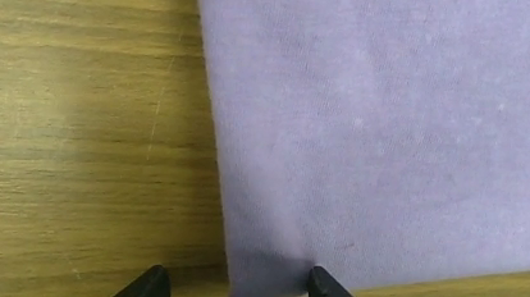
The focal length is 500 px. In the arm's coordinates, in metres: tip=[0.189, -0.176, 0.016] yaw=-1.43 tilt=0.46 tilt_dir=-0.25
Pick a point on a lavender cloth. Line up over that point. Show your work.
Lavender cloth: at (437, 72)
Spot straight below the gripper: (233, 272)
Offset right in the image: about 0.057 m
Offset up in the image: about 0.058 m
Image right, in the arm's axes = (cos(yaw), sin(yaw)) = (cos(-1.43), sin(-1.43)) = (0.140, -0.990)
Image up, in the arm's axes = (-sin(yaw), cos(yaw)) = (0.990, 0.140)
Move = offset right * image right + offset up * image up = 0.057 * (0.140, -0.990) + 0.058 * (0.990, 0.140) = (0.065, -0.048) m
Target = tip + move = (0.189, -0.176) + (0.065, -0.048) = (0.254, -0.224) m
Length of the move = sqrt(0.065^2 + (-0.048)^2) = 0.081 m
Lined up before the move (within 0.02 m)? 0.081 >= 0.02, so no
